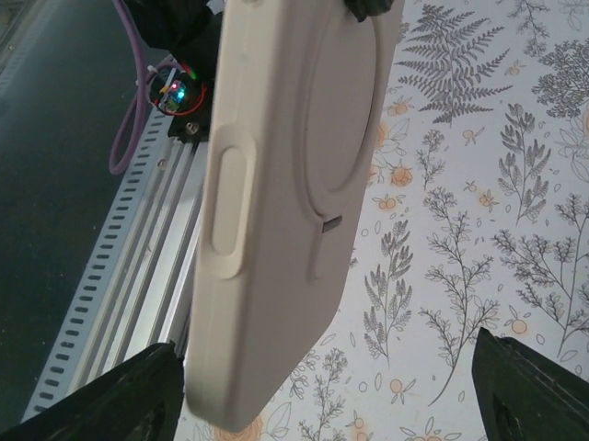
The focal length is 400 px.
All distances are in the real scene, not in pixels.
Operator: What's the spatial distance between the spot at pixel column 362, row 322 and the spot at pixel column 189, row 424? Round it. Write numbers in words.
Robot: Six inches.
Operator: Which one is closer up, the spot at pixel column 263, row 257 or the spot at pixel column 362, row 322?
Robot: The spot at pixel column 263, row 257.
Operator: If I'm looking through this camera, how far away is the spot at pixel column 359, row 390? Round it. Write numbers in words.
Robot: Eleven inches.
